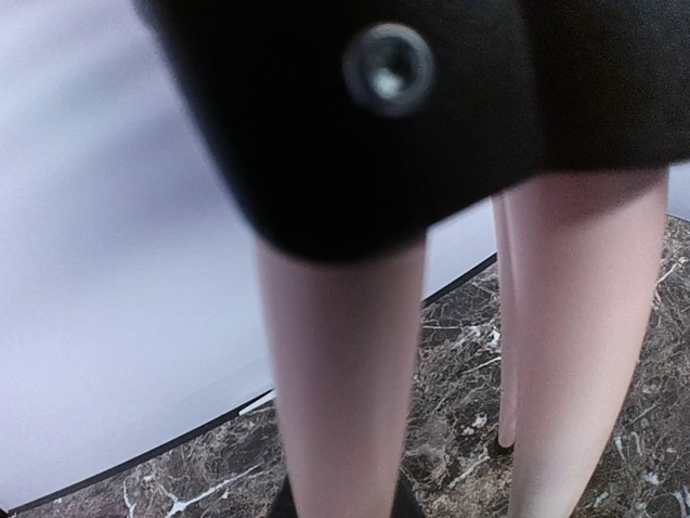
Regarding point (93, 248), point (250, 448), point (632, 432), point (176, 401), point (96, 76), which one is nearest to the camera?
point (632, 432)

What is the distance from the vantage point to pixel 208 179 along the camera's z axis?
1.106 ft

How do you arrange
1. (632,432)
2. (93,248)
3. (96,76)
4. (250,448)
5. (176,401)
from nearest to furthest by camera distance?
1. (632,432)
2. (96,76)
3. (93,248)
4. (250,448)
5. (176,401)

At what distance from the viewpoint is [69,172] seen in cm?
27.6

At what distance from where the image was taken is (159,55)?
0.280m

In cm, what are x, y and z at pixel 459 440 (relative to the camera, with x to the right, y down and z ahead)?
(10.0, 15.7, 28.6)

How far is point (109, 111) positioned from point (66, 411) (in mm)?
344

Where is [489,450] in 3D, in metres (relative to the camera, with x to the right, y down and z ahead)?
(0.122, 0.159, 0.268)

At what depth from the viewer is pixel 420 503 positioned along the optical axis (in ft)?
0.209

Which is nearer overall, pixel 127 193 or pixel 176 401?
pixel 127 193

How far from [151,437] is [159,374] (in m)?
0.101

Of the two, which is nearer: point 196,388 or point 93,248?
point 93,248

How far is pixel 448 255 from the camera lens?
1.602ft

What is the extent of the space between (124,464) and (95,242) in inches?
11.69

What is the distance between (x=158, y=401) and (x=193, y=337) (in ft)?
0.324

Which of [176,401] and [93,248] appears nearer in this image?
[93,248]

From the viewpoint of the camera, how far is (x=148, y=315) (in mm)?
349

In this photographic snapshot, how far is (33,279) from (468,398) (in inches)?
17.63

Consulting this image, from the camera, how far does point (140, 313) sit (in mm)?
345

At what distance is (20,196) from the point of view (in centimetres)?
25.8

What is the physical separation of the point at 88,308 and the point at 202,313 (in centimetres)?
12.5

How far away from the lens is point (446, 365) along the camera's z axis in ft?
1.196

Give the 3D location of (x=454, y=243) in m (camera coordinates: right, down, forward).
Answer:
(0.147, -0.021, 0.487)
